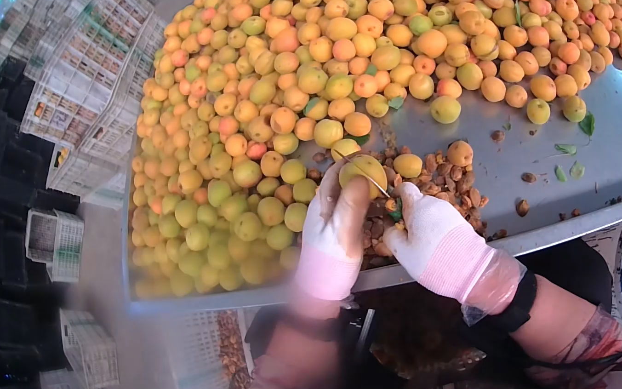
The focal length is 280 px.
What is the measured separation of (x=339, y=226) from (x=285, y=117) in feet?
0.845

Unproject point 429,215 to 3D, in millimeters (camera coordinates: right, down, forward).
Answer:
(101, 17, 228)

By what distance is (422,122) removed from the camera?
1.383ft

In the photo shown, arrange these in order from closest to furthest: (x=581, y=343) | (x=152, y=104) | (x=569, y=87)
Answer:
(x=581, y=343), (x=569, y=87), (x=152, y=104)

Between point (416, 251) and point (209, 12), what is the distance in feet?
2.009

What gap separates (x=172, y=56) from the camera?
54.9cm

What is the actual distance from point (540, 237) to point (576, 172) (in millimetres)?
156

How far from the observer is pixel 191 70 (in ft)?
1.796

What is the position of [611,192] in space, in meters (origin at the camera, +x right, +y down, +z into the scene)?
(0.459, -0.016, 0.252)

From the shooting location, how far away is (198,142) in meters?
0.524

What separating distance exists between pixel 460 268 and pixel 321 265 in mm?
123

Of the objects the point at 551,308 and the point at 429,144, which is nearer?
the point at 551,308

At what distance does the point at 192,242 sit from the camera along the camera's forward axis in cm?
44.0

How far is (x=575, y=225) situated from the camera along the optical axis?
0.241 m

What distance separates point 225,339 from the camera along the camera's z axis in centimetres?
88.1

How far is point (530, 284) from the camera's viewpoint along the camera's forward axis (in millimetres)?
188

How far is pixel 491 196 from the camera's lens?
0.341 meters

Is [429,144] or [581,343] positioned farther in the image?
[429,144]

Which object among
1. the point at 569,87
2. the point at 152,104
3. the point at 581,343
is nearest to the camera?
the point at 581,343

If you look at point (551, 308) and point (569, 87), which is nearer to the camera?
point (551, 308)

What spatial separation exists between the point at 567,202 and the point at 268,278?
0.472m

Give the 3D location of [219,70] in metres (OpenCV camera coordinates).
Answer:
(-0.209, -0.267, 0.555)

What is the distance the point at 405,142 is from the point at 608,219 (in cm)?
33.4
